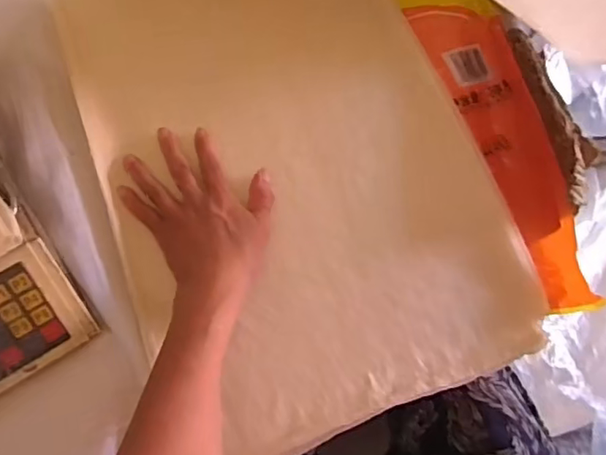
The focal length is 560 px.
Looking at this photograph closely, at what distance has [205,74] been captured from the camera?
1.791 feet

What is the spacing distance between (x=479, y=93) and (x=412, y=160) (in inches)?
4.83

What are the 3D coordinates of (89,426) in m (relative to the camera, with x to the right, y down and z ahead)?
(-0.171, 0.160, 0.440)

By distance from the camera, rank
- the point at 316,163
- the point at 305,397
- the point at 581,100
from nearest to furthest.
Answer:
the point at 305,397 < the point at 316,163 < the point at 581,100

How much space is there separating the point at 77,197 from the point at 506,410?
1.457ft

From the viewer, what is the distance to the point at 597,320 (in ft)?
2.656

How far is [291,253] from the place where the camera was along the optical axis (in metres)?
0.495

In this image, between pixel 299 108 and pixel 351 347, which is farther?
pixel 299 108

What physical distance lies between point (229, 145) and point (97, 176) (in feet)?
0.407

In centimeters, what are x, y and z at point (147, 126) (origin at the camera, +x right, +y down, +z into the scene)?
(-14.7, -9.6, 51.3)

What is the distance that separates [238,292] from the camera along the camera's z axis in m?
0.439

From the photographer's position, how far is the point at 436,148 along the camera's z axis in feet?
1.686

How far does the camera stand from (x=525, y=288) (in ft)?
1.638

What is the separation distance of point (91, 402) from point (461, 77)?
457 mm

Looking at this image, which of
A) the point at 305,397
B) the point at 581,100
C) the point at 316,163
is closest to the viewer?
the point at 305,397

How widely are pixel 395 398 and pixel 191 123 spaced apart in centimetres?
30.2

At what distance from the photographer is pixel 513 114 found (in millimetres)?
574

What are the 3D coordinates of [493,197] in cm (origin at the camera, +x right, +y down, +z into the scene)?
(16.6, -2.6, 50.5)

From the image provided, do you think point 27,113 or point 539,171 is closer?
point 27,113

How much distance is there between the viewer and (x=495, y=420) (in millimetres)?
547

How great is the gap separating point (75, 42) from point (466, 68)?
392 millimetres

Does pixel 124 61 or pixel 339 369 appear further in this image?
pixel 124 61

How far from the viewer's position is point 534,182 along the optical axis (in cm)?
56.6
